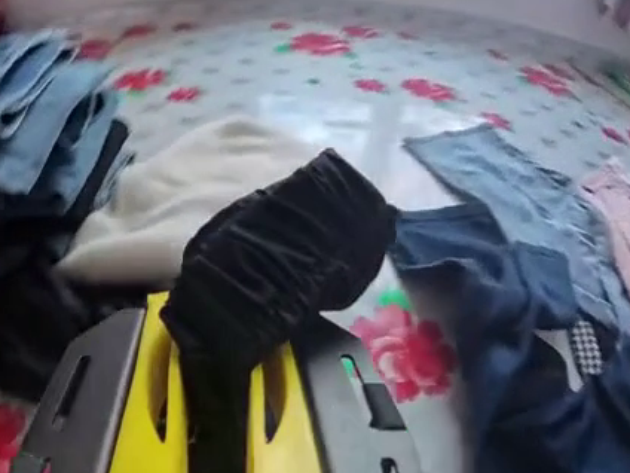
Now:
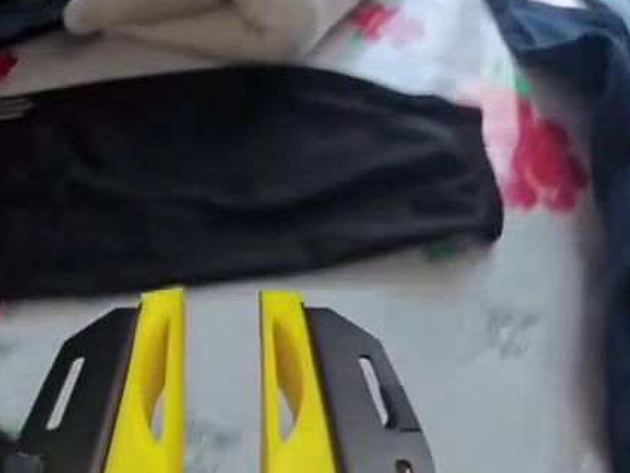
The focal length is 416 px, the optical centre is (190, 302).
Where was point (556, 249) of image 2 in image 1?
[437, 421]
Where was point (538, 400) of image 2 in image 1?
out of view
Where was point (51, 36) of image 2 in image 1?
[33, 279]
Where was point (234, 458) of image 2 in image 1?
out of view
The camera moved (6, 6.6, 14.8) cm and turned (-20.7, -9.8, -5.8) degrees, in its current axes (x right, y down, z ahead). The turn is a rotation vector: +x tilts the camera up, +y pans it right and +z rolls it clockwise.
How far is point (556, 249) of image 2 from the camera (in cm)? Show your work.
Match in image 1: (437, 421)
Lens distortion: too large to triangulate
Depth by eye ≈ 26.8 cm
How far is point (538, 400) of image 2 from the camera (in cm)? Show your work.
Match in image 1: out of view, so can't triangulate
Depth by eye ≈ 24.2 cm
